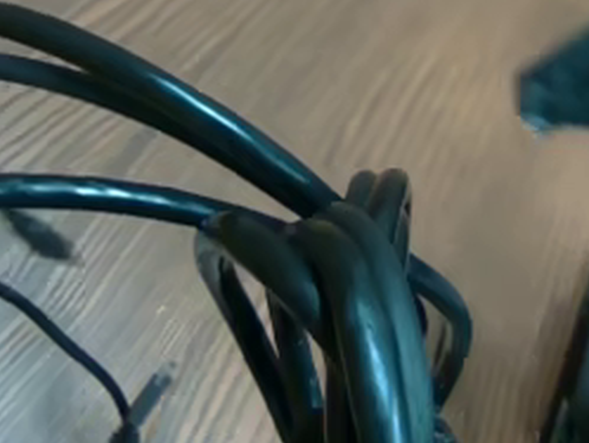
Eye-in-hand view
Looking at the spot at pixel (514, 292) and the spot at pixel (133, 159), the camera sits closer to the spot at pixel (133, 159).
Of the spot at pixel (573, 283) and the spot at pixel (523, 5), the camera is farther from the spot at pixel (523, 5).
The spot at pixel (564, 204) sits 0.54m from the camera.
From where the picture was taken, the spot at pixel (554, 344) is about 0.49m away.
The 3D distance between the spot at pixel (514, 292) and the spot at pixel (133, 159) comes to 0.25m.
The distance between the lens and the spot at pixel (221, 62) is 0.47m.
